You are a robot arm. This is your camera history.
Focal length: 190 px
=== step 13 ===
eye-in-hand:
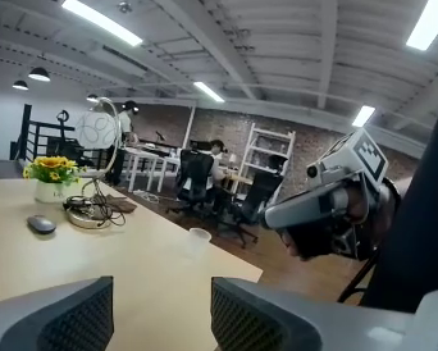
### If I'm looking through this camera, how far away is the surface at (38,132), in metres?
2.35 m

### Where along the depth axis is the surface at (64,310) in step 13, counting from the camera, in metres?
0.04 m

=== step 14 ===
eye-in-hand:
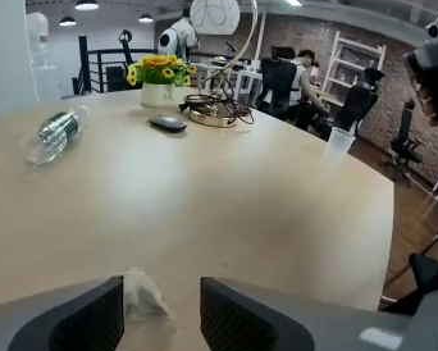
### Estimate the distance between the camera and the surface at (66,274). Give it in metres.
0.13 m

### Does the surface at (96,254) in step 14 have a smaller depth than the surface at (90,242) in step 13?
yes

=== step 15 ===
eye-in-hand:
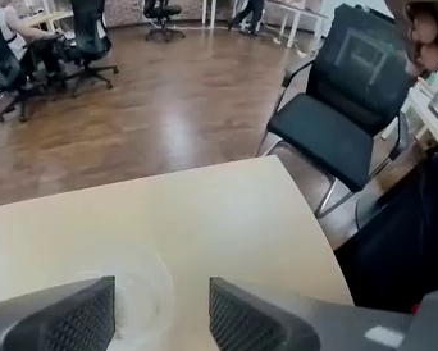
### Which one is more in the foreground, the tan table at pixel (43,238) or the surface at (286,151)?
the tan table at pixel (43,238)

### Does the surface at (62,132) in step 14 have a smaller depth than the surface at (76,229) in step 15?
no

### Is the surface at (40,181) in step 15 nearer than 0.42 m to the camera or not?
no

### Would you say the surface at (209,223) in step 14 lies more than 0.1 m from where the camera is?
yes

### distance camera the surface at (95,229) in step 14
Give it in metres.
0.18 m

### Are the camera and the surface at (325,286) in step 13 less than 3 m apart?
yes

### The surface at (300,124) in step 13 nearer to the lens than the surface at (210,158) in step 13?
no

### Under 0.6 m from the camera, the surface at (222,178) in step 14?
yes

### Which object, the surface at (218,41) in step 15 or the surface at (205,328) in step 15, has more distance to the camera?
the surface at (218,41) in step 15

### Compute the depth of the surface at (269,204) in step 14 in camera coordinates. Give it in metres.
0.31 m

